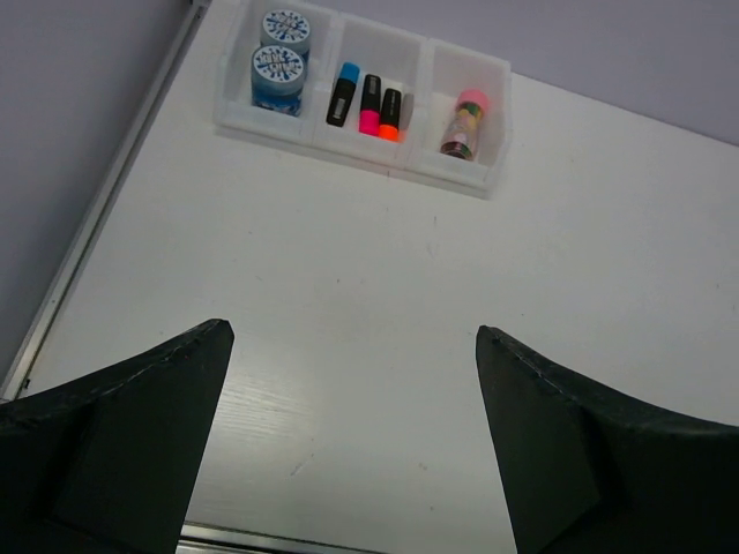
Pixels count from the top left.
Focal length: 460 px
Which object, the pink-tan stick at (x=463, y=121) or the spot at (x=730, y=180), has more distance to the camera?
The spot at (x=730, y=180), it's more distant.

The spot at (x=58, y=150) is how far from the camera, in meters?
Estimated at 0.454 meters.

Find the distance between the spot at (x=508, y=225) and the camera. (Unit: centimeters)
The spot at (x=508, y=225) sits about 60.8 centimeters away.

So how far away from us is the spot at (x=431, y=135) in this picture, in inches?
Roughly 24.9 inches from the viewpoint.

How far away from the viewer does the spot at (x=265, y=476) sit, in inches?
Roughly 17.1 inches from the viewpoint.

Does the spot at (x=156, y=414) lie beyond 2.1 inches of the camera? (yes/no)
Yes.

